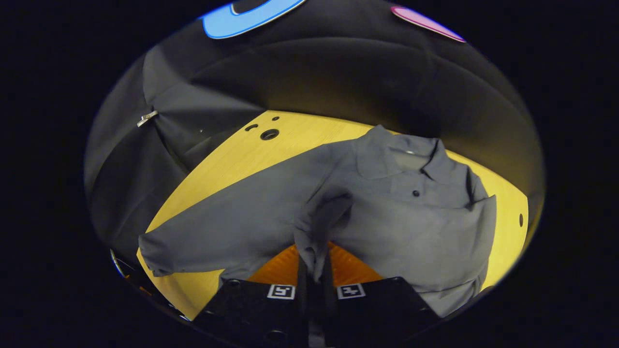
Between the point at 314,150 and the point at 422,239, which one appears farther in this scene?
the point at 314,150

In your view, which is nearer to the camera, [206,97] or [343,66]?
[343,66]

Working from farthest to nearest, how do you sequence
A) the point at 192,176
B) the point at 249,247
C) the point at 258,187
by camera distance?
1. the point at 192,176
2. the point at 258,187
3. the point at 249,247

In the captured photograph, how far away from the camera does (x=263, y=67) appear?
0.254 meters

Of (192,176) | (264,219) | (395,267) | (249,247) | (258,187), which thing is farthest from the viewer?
(192,176)

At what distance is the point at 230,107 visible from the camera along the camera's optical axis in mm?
454

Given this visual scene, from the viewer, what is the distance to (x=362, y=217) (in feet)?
0.678

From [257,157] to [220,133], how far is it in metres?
0.370

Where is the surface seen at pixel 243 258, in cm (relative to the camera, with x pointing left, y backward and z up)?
(9.8, -18.5, -13.4)

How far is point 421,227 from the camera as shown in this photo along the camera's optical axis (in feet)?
0.581

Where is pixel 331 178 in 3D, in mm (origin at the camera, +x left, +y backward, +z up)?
(-36, -264, 0)

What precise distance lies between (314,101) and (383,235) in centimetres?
36.6

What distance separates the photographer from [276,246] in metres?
0.195

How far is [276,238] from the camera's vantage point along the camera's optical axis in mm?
204

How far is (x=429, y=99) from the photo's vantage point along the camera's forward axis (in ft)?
0.612

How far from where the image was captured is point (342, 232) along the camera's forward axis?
19.3 centimetres

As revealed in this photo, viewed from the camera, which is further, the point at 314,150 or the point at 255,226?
the point at 314,150

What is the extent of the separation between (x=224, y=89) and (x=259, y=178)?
397 mm

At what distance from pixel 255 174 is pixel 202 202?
0.443 ft

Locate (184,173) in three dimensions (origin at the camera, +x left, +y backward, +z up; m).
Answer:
(0.630, -0.593, 0.025)

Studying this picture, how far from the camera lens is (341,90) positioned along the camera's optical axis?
27.9 cm

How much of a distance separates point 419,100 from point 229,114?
0.586 meters

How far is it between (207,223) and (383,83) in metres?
0.432
